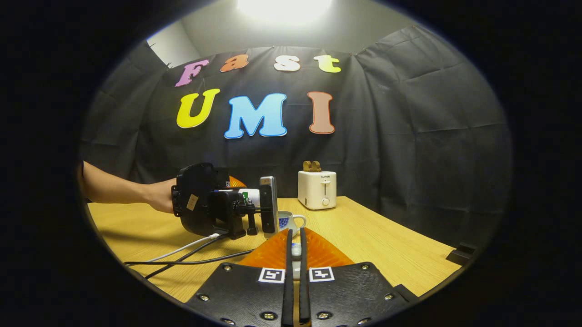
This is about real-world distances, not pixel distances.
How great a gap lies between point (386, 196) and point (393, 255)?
47.1 centimetres

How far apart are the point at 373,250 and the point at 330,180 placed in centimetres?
33.4

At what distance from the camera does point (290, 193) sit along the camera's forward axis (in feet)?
2.41

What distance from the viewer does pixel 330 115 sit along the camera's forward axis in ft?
2.48

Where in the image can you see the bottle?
(248, 195)

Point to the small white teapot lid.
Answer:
(296, 250)

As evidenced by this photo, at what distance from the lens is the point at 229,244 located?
0.782 ft

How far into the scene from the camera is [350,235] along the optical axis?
28.5cm

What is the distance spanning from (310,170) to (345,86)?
0.70m

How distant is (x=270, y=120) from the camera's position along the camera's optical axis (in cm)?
73.2

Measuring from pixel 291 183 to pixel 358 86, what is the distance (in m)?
0.81

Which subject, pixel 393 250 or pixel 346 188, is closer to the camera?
pixel 393 250

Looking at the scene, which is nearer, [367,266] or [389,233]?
[367,266]

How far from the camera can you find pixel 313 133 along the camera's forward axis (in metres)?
0.75

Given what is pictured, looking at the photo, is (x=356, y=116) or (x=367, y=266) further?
(x=356, y=116)

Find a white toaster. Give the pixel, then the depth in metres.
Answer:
[317,190], 0.507 metres

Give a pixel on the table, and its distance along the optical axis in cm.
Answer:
(386, 245), 20.5 cm

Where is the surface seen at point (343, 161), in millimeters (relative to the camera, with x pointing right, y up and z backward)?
(278, 38, -750)

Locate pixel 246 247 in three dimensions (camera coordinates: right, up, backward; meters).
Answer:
(-0.089, -0.178, -0.234)

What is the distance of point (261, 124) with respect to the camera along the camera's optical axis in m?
0.73

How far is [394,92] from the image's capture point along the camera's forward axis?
536 millimetres
